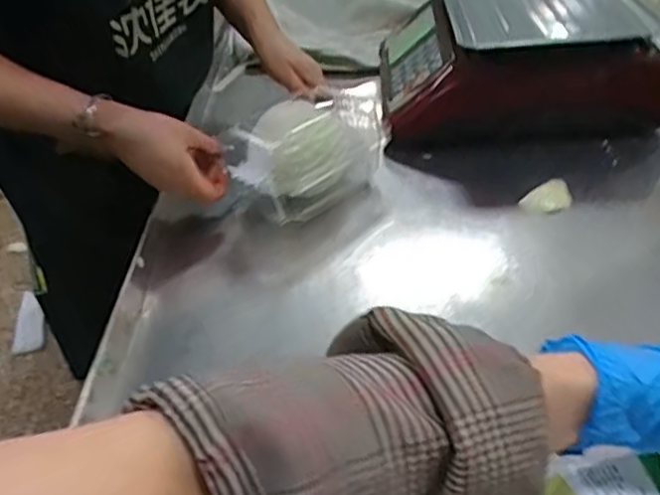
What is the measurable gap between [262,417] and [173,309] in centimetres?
44.4

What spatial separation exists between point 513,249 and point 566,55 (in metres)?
0.25

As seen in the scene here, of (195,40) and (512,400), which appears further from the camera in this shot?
(195,40)

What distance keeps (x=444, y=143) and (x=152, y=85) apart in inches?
14.51

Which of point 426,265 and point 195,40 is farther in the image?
point 195,40

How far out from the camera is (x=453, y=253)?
26.38 inches

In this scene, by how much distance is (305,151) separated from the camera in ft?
2.19

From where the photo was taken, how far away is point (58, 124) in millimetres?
692

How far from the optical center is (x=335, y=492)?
0.795ft

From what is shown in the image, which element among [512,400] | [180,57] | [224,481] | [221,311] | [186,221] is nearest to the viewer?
[224,481]

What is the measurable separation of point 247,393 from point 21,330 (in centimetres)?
214.1

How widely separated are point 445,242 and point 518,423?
41.9cm

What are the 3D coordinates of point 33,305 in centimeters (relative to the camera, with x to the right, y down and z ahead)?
(-94.5, 18.5, 209.1)

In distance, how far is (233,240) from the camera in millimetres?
707

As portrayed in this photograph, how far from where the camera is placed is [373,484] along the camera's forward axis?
0.824 ft

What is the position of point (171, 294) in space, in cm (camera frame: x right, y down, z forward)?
(-16.0, 4.8, 66.4)

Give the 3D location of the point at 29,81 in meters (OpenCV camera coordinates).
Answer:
(-0.285, -0.158, 0.623)

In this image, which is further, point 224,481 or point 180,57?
point 180,57

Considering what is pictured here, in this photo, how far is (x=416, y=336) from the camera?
292mm

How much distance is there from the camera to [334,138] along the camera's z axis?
2.254 feet

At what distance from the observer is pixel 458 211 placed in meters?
0.69

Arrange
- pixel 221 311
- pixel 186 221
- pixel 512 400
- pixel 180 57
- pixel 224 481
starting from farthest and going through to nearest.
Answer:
pixel 180 57 > pixel 186 221 > pixel 221 311 > pixel 512 400 > pixel 224 481

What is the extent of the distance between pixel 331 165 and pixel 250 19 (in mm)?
323
